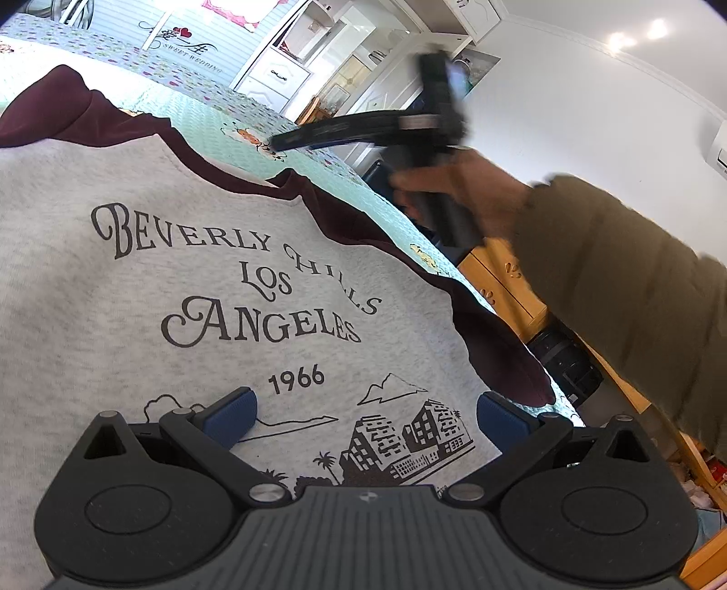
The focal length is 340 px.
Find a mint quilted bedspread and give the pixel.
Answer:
[255,132]

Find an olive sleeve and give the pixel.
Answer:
[627,291]

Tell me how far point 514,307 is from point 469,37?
2.36 meters

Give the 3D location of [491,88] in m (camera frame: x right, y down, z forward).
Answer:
(0.959, -1.760, 2.108)

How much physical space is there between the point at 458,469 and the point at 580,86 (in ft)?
8.66

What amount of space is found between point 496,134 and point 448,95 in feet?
7.57

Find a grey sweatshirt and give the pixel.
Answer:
(136,282)

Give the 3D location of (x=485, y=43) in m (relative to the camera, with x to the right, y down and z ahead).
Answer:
(1.025, -2.373, 2.150)

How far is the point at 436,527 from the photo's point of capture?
4.9 cm

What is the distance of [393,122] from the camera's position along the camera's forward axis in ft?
0.74

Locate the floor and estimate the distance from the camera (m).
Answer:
(604, 403), 1.339 m

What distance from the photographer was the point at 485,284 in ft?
4.64

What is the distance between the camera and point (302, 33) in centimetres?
196.3

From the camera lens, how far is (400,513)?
0.174 ft

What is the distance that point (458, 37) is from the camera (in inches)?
81.54

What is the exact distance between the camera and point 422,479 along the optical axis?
14.9cm

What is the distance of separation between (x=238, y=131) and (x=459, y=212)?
0.44 m

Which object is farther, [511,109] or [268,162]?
[511,109]

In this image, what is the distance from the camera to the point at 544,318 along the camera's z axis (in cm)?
129.2

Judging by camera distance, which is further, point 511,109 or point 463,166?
point 511,109
